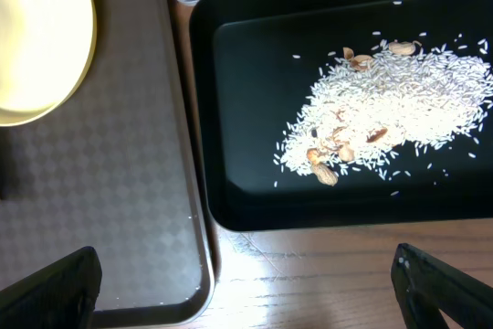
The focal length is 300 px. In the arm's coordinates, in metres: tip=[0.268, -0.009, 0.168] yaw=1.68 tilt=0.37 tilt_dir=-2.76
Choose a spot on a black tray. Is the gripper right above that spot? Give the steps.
Black tray: at (249, 33)
Going straight down, the gripper lands at: (262, 187)
Gap right in the image ≈ -0.012 m
Gap up in the image ≈ 0.136 m
Image right, in the arm's axes = (cos(yaw), sin(yaw)) = (cos(1.68), sin(1.68)) = (-0.109, 0.994)
Image up, in the arm's axes = (-sin(yaw), cos(yaw)) = (-0.994, -0.109)
Move = gap right × image right + gap up × image up = -0.012 × (-0.109, 0.994) + 0.136 × (-0.994, -0.109) = (-0.134, -0.027) m
New position = tip + move = (0.268, -0.009) + (-0.134, -0.027) = (0.134, -0.036) m
Length of the move = √((-0.134)² + (-0.027)²) = 0.137 m
Lined up (within 0.02 m)? 0.137 ≥ 0.02, so no
